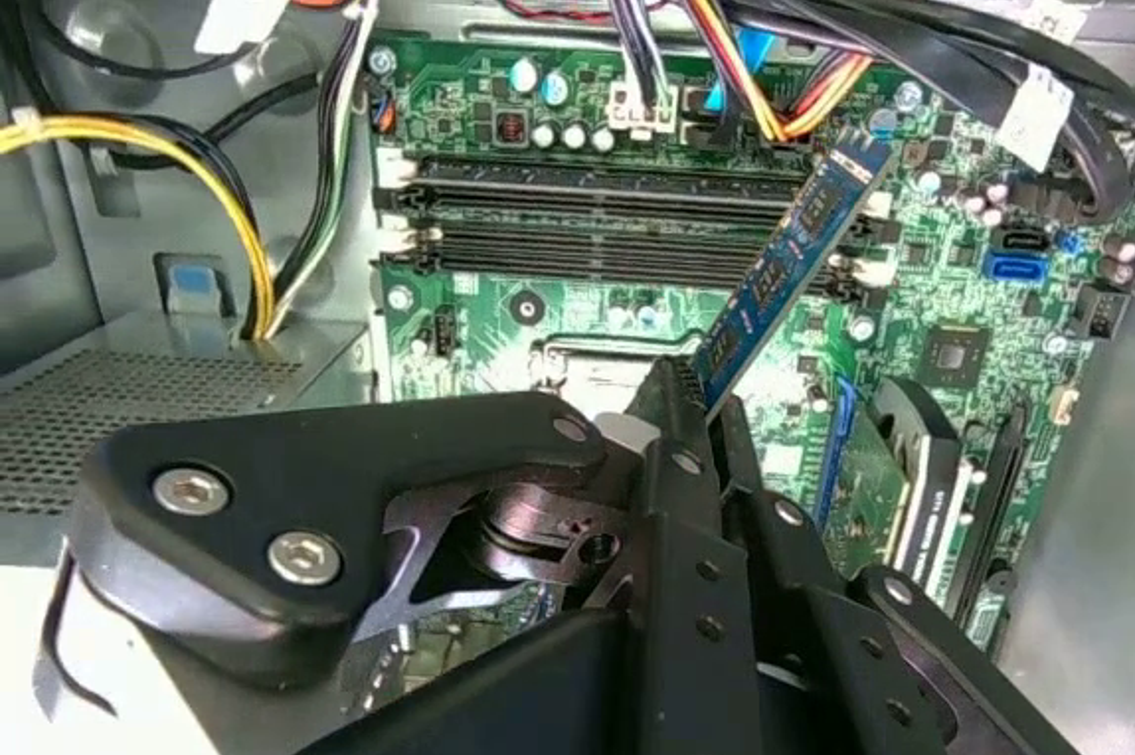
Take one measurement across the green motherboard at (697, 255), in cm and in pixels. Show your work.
Real size ≈ 24.9 cm
Endpoints: (372, 118), (1070, 413)
Apparent size = √((1070 − 372)² + (413 − 118)²) = 758 px
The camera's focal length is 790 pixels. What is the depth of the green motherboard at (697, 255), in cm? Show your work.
Distance = focal length × real size ÷ apparent size = 790 × 24.9 ÷ 758 = 26.0 cm
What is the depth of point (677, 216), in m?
0.246
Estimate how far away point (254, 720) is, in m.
0.069
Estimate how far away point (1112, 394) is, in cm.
26.2
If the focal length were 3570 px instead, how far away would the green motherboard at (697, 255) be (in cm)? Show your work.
Distance = focal length × real size ÷ apparent size = 3570 × 24.9 ÷ 758 = 117.3 cm
